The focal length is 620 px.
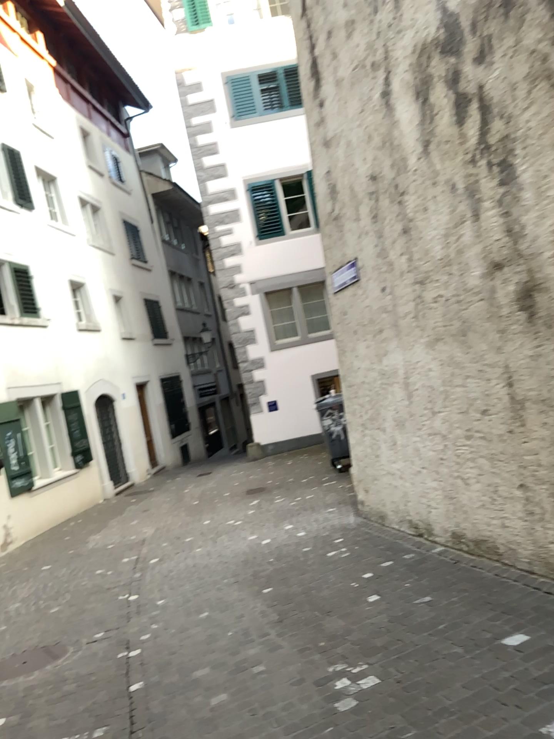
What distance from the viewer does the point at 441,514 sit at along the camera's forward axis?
16.0 feet

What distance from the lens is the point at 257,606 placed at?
472 cm

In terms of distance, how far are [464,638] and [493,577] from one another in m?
0.87

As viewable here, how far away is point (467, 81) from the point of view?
11.9 feet

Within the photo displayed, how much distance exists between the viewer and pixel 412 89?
4328 millimetres

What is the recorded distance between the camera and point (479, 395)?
4.07 metres

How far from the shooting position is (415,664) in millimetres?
3066

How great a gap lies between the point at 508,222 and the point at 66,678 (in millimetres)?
4091

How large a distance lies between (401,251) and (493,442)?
1675mm

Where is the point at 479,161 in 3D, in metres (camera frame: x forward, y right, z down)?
(3.62, 1.19, -1.17)

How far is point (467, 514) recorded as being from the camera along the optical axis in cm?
447

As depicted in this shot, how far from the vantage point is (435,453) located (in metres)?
4.84

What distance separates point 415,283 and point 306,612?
251 cm

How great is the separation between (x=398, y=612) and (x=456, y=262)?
7.37 feet

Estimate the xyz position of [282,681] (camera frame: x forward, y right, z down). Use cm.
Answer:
(331, 4, 171)

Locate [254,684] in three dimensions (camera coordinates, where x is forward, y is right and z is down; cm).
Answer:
(339, -12, 177)

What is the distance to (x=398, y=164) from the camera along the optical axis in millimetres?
4688
